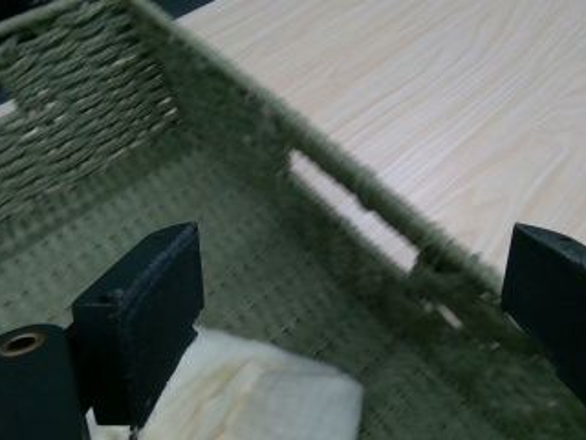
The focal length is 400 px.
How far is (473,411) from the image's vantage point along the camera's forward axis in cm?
20.5

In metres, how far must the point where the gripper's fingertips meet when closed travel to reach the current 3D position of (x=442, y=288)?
0.061

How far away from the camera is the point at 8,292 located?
0.263 metres

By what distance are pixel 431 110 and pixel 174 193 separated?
0.217 meters

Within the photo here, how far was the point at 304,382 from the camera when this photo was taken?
8.02 inches

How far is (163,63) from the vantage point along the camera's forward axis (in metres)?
0.260

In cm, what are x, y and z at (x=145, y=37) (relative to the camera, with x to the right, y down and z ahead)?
(-9.3, -11.6, 25.8)

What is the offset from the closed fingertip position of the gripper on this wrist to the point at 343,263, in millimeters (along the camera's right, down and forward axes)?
(12, 17, 111)

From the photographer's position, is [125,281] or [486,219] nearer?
[125,281]

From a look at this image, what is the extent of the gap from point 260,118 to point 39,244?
19.4cm

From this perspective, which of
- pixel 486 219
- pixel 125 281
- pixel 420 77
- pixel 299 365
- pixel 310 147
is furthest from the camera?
pixel 420 77

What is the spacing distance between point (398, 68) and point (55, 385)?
14.46 inches

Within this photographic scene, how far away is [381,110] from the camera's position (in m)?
0.331

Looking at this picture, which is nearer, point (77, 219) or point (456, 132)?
point (77, 219)

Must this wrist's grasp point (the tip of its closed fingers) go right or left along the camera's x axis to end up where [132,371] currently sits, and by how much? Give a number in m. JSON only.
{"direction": "left", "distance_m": 0.044}

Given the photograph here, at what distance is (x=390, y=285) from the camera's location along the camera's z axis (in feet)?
0.629

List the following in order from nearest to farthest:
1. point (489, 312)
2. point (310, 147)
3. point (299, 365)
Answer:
point (489, 312), point (310, 147), point (299, 365)

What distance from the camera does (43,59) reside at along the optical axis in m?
0.240

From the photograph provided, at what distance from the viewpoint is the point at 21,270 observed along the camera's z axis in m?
0.270

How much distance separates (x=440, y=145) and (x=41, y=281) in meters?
0.298

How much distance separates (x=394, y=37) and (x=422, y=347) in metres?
0.303

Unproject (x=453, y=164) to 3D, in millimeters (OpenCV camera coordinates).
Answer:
(123, -43, 297)

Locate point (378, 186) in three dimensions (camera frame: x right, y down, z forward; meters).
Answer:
(0.032, -0.013, 0.147)

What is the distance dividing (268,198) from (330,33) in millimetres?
218

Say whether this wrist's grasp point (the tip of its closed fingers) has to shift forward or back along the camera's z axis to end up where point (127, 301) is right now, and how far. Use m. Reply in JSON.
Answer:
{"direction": "back", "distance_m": 0.046}

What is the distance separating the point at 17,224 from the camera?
290mm

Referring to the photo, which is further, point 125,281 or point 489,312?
point 489,312
